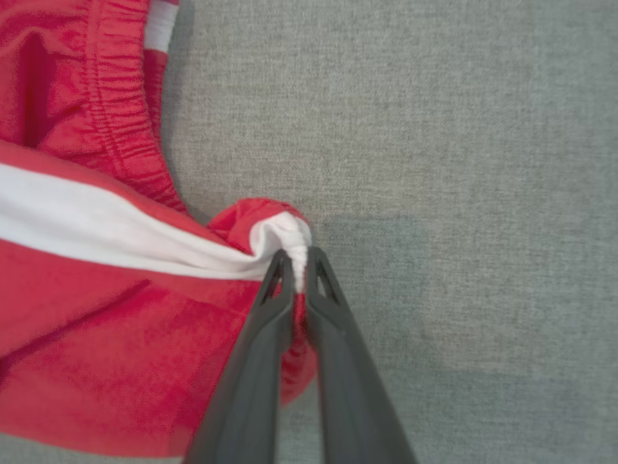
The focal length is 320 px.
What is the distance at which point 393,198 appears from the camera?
0.12m

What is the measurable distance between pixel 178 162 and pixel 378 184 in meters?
0.08

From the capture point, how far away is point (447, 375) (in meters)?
0.12

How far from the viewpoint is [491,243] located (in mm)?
120

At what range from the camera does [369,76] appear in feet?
0.40

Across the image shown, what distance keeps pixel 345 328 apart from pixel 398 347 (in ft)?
0.20

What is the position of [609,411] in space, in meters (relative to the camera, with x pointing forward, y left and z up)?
(0.121, -0.113, -0.068)

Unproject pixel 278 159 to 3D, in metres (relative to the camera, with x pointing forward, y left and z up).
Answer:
(0.121, 0.012, 0.028)

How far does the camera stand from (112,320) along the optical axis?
11.7cm

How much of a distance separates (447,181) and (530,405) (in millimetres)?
89

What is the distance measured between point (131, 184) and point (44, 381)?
85 millimetres

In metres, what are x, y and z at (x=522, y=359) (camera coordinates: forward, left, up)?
(0.121, -0.079, -0.047)

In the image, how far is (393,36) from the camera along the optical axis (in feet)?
0.40

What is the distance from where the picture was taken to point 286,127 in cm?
12.2

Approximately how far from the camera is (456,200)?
12.0 cm

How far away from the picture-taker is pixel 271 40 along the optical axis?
0.12 metres

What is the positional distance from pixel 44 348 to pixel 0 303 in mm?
24

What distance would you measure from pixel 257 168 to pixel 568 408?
14.8 cm
